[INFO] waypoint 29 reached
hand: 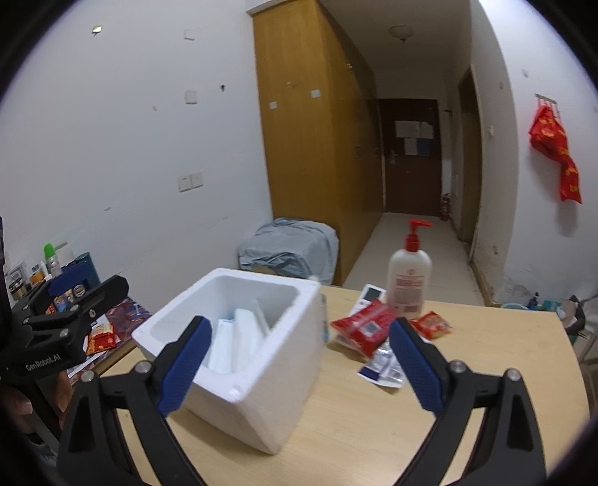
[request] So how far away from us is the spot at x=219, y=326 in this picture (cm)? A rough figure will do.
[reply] 32 cm.
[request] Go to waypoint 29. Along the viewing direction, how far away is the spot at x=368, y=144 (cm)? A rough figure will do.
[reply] 246 cm.
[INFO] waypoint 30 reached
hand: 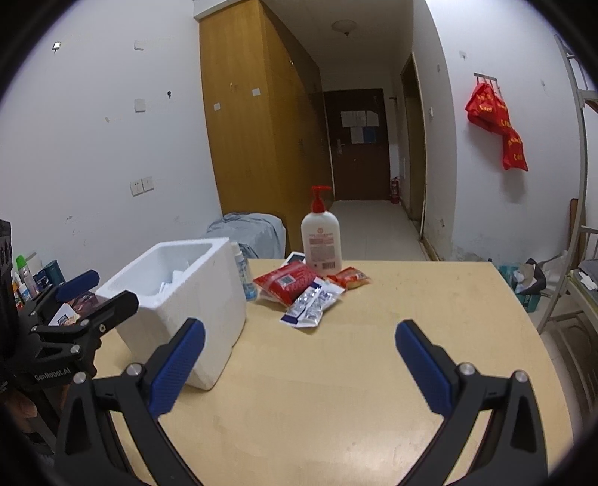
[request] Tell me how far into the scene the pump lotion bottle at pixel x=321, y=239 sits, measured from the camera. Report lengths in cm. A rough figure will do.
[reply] 47 cm.
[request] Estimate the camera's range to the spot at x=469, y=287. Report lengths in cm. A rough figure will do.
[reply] 39 cm.
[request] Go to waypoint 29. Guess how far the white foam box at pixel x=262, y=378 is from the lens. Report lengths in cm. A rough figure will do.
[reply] 16 cm.
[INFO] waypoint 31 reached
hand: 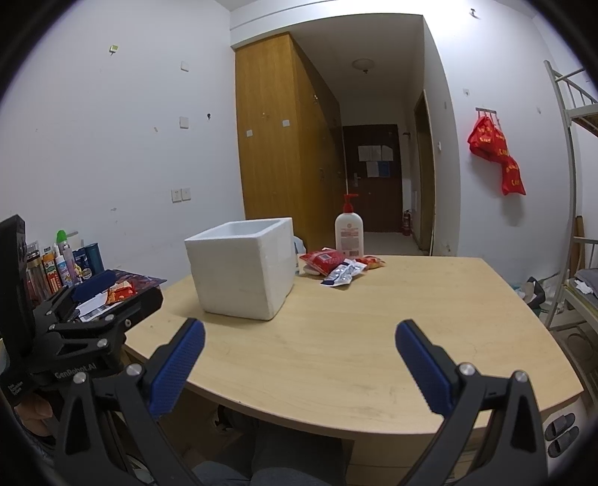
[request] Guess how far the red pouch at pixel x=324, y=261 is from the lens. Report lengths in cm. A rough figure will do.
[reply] 58 cm.
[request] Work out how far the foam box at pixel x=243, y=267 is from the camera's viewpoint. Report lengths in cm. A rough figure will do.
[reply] 39 cm.
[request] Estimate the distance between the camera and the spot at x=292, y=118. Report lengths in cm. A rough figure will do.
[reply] 169 cm.
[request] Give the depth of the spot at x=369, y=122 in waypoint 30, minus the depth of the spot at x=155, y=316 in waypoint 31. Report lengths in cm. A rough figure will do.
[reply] 291 cm.
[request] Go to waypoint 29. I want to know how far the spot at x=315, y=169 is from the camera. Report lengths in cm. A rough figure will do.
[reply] 160 cm.
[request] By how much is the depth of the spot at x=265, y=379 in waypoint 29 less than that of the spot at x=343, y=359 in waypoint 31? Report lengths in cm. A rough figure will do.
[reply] 13 cm.
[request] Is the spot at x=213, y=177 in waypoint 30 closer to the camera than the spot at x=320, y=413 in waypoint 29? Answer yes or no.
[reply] No.
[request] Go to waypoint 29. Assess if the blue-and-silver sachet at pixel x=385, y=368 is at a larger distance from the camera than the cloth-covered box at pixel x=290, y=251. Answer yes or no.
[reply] No.
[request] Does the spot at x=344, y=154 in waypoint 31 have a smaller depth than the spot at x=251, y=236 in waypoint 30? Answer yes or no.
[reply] No.
